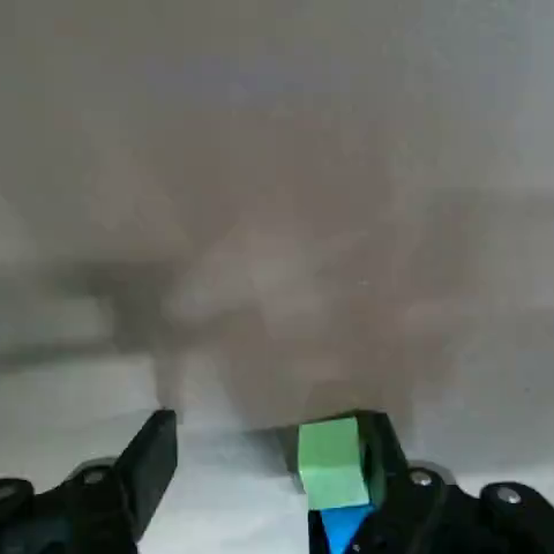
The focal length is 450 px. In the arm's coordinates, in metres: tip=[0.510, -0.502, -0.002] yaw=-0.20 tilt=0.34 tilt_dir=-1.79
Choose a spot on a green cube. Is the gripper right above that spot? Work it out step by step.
Green cube: pixel (331, 463)
Where the gripper would land: (272, 428)
Gap right in the image: about 0.020 m
Gap up in the image: about 0.008 m (as if seen from straight overhead; perspective puts the point's pixel below the landing spot)
Image right, in the arm's axes = (cos(yaw), sin(yaw)) = (cos(-0.20), sin(-0.20)) = (0.980, -0.199)
Image up, in the arm's axes = (-sin(yaw), cos(yaw)) = (0.199, 0.980)
Move = gap right * image right + gap up * image up = 0.020 * (0.980, -0.199) + 0.008 * (0.199, 0.980) = (0.021, 0.004) m
Target = tip + move = (0.510, -0.502) + (0.021, 0.004) = (0.531, -0.498) m
Distance to move = sqrt(0.021^2 + 0.004^2) = 0.021 m
Lined up (within 0.02 m)? 0.021 >= 0.02, so no
